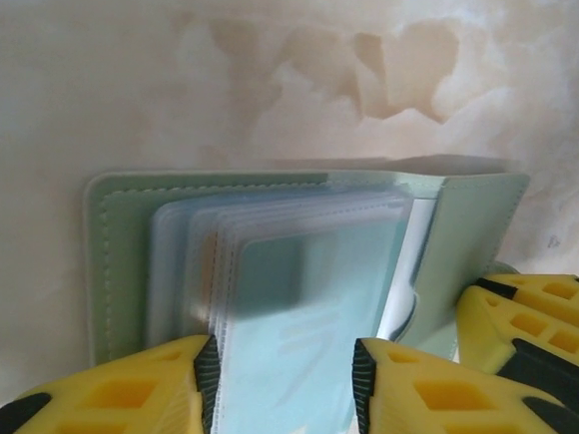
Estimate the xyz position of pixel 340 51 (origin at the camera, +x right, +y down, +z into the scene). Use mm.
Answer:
(12, -40, 93)

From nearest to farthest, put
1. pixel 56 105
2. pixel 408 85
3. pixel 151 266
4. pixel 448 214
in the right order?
pixel 56 105
pixel 151 266
pixel 408 85
pixel 448 214

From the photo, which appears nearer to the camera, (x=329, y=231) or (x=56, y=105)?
(x=56, y=105)

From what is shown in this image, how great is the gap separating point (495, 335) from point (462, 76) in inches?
3.40

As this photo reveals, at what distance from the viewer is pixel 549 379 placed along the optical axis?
11.8 cm

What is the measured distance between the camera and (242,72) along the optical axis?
0.271 ft

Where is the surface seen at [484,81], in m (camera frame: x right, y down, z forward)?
(0.063, -0.044, 0.127)

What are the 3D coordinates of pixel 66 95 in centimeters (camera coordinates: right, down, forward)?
(-3.9, -2.1, 6.7)

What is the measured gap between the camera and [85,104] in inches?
2.72

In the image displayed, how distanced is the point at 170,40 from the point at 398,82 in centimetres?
6.3

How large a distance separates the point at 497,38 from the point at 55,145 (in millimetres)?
126

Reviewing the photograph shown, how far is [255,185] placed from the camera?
0.313ft

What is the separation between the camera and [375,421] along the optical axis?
0.076 meters

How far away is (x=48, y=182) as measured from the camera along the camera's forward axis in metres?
0.071

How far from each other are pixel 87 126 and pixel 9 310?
40 mm

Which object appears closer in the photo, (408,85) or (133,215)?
(133,215)

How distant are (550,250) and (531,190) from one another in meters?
0.061

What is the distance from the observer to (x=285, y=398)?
0.120 meters

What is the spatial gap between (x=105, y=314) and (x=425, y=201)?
9.8 cm

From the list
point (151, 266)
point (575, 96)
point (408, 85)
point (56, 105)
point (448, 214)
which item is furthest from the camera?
point (575, 96)

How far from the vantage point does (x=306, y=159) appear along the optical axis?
0.331 feet

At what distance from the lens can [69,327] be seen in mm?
85

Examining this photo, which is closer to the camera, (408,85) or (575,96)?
(408,85)
